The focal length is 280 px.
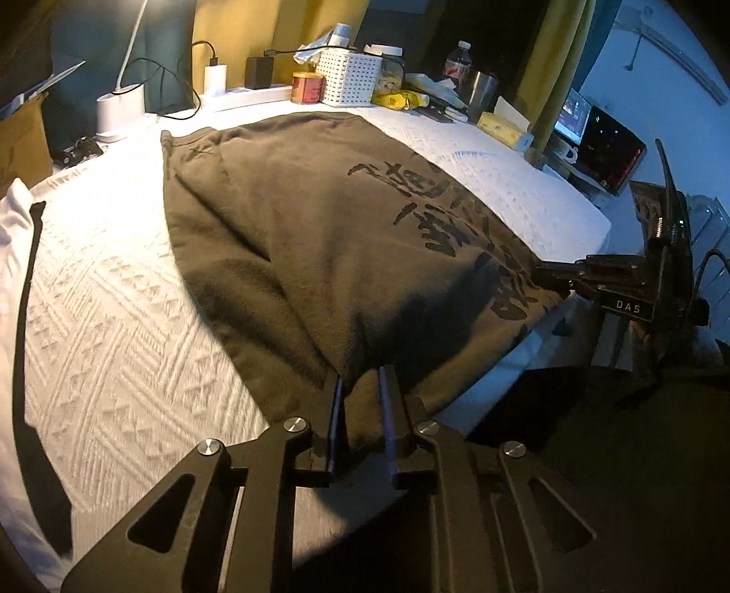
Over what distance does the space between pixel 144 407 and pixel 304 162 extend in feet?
0.688

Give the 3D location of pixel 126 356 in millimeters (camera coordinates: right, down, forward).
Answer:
(-123, 28, 105)

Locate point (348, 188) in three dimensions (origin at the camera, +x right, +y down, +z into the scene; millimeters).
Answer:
(-11, -84, 196)

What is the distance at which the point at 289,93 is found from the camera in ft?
1.361

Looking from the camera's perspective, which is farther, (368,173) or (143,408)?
(368,173)

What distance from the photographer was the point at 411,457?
70mm

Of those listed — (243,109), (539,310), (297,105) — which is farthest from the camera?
(297,105)

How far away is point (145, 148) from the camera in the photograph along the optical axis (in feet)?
0.755

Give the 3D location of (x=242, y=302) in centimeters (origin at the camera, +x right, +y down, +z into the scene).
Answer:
(-5.9, 0.0, 12.9)

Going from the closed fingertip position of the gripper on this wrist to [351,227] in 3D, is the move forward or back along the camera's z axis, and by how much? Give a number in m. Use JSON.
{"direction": "forward", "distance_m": 0.036}

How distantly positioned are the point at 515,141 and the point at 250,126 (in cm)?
57.3

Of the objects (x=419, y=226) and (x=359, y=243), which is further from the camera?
(x=419, y=226)

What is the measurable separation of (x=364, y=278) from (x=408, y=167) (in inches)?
7.22

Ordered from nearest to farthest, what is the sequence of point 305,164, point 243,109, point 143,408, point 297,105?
point 143,408 < point 305,164 < point 243,109 < point 297,105

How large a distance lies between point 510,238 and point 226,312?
0.236 meters

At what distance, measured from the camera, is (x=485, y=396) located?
0.146 metres

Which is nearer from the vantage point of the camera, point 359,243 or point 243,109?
point 359,243

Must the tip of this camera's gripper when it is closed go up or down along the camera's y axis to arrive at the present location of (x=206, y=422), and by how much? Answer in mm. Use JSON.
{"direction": "down", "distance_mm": 19}

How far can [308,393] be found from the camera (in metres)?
0.116

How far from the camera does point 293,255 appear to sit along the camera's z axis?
140 mm

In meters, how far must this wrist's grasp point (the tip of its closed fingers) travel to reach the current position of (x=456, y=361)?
0.051

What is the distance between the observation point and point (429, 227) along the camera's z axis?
0.190m

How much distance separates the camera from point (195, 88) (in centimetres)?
32.0

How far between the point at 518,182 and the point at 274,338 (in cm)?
45.3

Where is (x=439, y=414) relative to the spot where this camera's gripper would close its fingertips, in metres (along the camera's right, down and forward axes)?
(0.040, 0.024, 0.002)

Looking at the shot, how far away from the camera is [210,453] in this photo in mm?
61

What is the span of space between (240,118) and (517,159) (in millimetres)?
537
